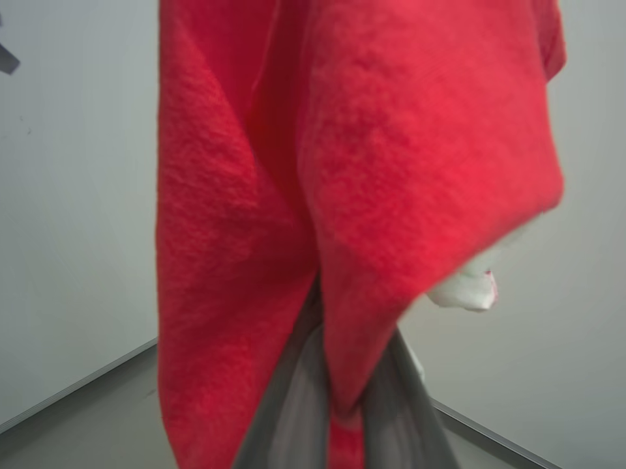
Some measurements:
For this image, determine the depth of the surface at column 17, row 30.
about 40.2 cm

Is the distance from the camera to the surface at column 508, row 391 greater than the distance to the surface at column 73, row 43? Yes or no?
yes

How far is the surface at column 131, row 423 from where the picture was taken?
about 61.0 cm

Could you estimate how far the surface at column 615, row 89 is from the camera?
about 37.2 cm

